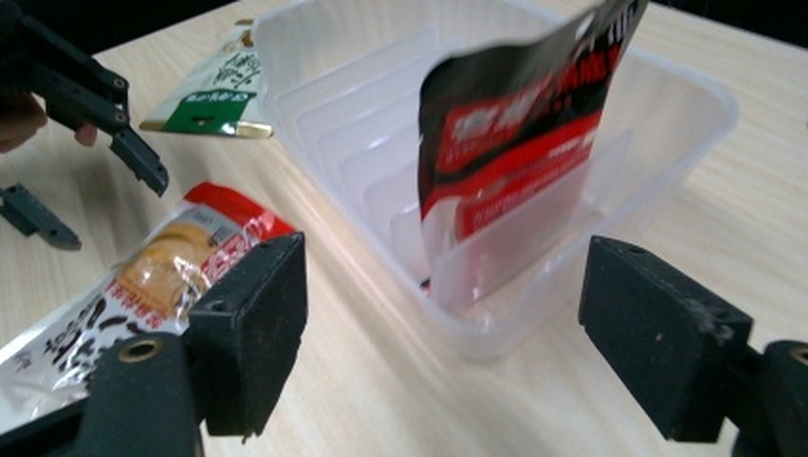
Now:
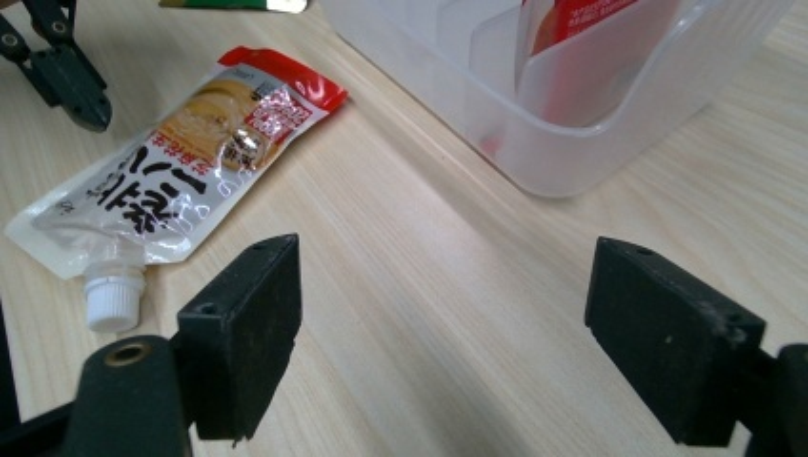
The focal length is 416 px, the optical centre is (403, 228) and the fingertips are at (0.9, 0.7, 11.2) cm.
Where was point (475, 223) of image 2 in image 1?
[405, 380]
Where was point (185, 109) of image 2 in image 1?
[145, 257]
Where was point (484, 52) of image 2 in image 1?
[403, 239]
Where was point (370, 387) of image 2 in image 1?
out of view
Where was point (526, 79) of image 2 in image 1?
[436, 274]
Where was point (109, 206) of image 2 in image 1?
[62, 366]
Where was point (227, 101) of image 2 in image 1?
[185, 248]
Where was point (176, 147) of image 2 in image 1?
[133, 298]
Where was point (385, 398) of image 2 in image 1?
out of view
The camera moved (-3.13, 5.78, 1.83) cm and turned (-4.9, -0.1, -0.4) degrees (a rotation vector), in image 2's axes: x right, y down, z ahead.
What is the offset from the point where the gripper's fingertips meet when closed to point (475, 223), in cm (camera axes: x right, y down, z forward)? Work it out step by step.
Match in image 1: (405, 380)
Lens distortion: small
Without the rotation = (405, 380) rotated by (4.9, 0.1, 0.4) degrees = (405, 341)
Parallax in y = 341 − 223 = 118 px
Pixels from centre = 341 − 228 = 113 px
Depth = (focal length × move down − pixels from centre × move ahead) ÷ parallax = (416 × 5.78 − 113 × 1.83) ÷ 118 = (2404.48 − 206.79) ÷ 118 = 2197.69 ÷ 118 = 18.6 cm
Right of the camera = (x − centre x) × depth ÷ focal length = (475 − 403) × 18.6 ÷ 416 = 3.2 cm
Down from the camera = (y − centre y) × depth ÷ focal length = (223 − 228) × 18.6 ÷ 416 = -0.2 cm
Offset = (right, down, depth) − fingertips = (3.2, -0.2, 18.6) − (0.9, 0.7, 11.2) = (2.3, -0.9, 7.4) cm
If I closed now, would that point be between the fingertips? no
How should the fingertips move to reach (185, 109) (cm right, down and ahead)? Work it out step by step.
Match in image 1: (145, 257)
Lens distortion: small
Without the rotation = (145, 257) rotated by (4.9, 0.1, 0.4) degrees = (146, 220)
Parallax in y = 220 − 109 = 111 px
Pixels from centre = 220 − 228 = -8 px
Depth = (focal length × move down − pixels from centre × move ahead) ÷ parallax = (416 × 5.78 − (-8) × 1.83) ÷ 111 = (2404.48 − (-14.64)) ÷ 111 = 2419.12 ÷ 111 = 21.8 cm
Right of the camera ≈ -11.6 cm
Down from the camera ≈ -6.3 cm
Offset = (right, down, depth) − fingertips = (-11.6, -6.3, 21.8) − (0.9, 0.7, 11.2) = (-12.5, -7.0, 10.6) cm
If I closed now, would that point be between the fingertips? no
